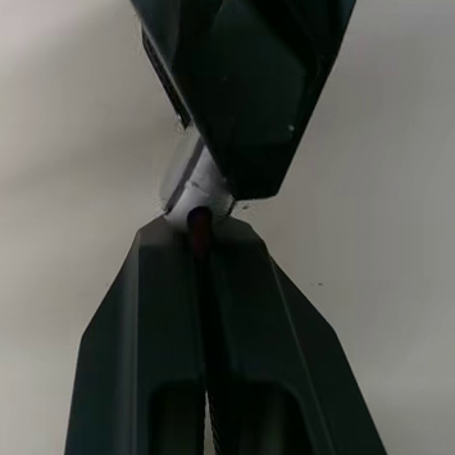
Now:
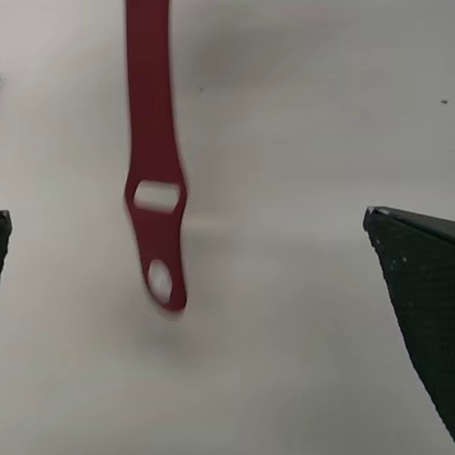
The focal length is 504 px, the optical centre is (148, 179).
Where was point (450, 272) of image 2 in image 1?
on the gripper
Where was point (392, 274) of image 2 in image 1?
on the gripper
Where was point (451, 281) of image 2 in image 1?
on the gripper
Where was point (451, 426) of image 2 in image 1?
on the gripper
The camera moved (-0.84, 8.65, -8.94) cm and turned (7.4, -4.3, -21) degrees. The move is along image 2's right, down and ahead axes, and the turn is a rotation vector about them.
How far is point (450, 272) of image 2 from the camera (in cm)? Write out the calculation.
In image 1: it moves with the camera, so can't triangulate
Depth by eye ≈ 7.6 cm
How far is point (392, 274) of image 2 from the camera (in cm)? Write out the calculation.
In image 1: it moves with the camera, so can't triangulate
Depth by eye ≈ 9.4 cm
